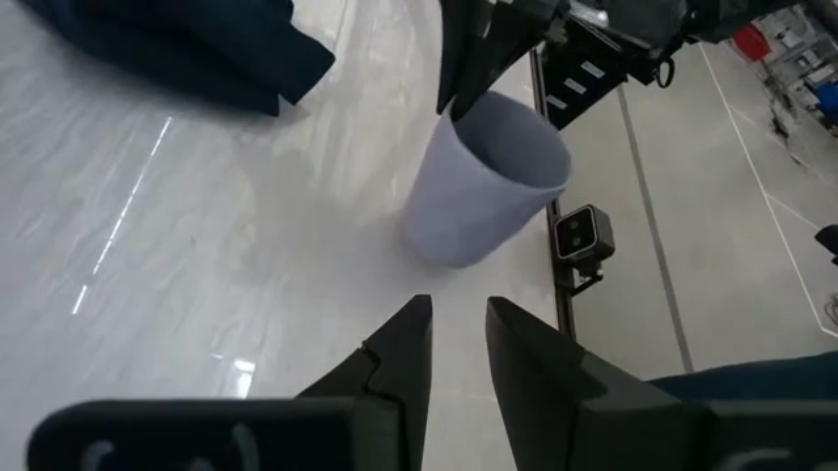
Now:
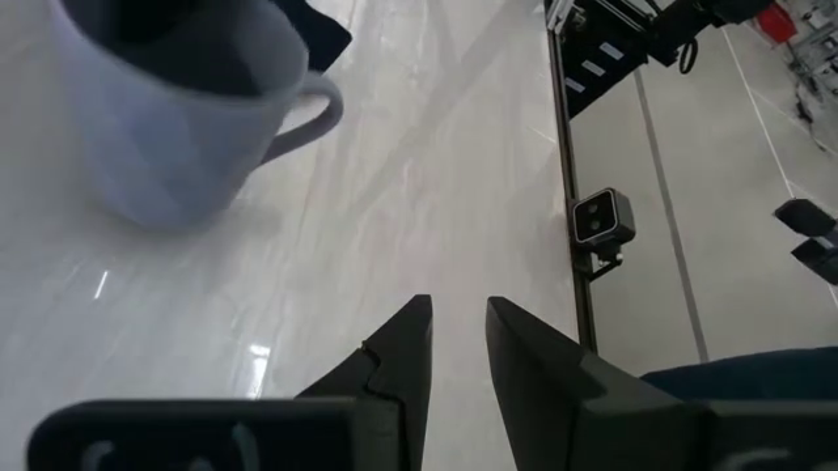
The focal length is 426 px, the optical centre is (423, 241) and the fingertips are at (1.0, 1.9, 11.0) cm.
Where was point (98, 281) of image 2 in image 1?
[76, 298]
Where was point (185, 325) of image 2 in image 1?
[168, 340]
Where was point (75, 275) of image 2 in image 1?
[53, 292]
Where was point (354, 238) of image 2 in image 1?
[339, 251]
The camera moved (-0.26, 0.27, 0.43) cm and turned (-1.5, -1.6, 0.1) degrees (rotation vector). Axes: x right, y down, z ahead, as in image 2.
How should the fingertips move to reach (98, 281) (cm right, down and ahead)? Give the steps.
Match in image 1: (76, 298)
Lens distortion: small
With the camera's turn undone = (76, 298) rotated by (1.5, 1.6, -0.1) degrees = (96, 286)
Shift in y = 286 - 281 = 5 px, too small to triangulate
Depth by eye ~ 21.8 cm
Right of the camera ~ -16.9 cm
Down from the camera ~ 2.1 cm
Offset = (right, down, depth) - fingertips = (-16.9, 2.1, 21.8) - (1.0, 1.9, 11.0) = (-17.9, 0.2, 10.8) cm
If I closed now, would that point be between the fingertips? no
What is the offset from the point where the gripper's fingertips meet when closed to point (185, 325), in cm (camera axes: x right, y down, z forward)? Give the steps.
Match in image 1: (168, 340)
Lens distortion: small
With the camera's turn undone = (168, 340) rotated by (1.5, 1.6, -0.1) degrees = (185, 327)
Shift in y = 327 - 325 = 2 px, too small to triangulate
Depth by eye ~ 23.0 cm
Right of the camera ~ -13.0 cm
Down from the camera ~ 4.6 cm
Offset = (right, down, depth) - fingertips = (-13.0, 4.6, 23.0) - (1.0, 1.9, 11.0) = (-14.0, 2.7, 12.0) cm
If I closed now, would that point be between the fingertips? no
